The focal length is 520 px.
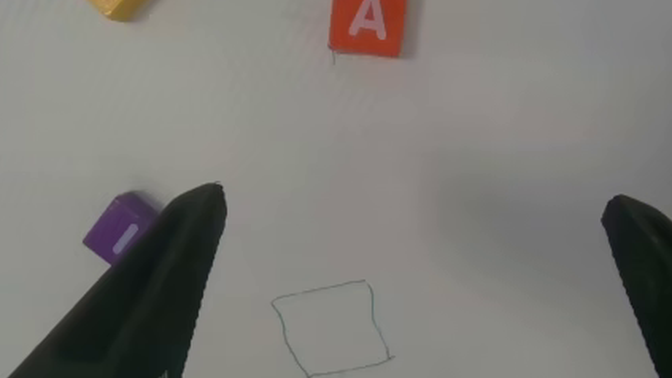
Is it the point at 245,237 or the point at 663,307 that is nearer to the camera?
the point at 663,307

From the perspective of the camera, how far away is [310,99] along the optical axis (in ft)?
0.794

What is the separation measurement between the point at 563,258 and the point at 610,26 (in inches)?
4.28

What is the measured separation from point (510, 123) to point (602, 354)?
0.132 m

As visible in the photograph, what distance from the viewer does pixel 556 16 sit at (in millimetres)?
227

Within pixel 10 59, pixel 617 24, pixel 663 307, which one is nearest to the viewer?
pixel 663 307

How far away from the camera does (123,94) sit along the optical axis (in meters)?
0.248

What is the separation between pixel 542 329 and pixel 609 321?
34 millimetres

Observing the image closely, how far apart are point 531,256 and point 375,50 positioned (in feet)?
0.406

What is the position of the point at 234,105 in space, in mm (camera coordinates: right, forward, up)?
(-46, 245, 38)

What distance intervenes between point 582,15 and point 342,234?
0.147 m

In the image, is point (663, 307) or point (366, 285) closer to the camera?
point (663, 307)

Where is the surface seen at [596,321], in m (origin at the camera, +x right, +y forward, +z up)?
(0.134, 0.250, -0.068)

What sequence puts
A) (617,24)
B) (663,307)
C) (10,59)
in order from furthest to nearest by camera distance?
(10,59), (617,24), (663,307)

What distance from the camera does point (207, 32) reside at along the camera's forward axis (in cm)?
24.0

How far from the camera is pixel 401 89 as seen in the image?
238 millimetres

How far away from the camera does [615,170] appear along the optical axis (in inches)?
9.31

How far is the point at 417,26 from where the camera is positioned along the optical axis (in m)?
0.233

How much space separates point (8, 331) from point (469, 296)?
0.786 ft

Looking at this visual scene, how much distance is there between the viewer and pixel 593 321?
250mm

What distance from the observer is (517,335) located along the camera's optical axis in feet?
0.835

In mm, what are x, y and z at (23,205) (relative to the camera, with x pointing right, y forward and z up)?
(-152, 262, -9)

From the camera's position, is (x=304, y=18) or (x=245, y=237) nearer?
(x=304, y=18)
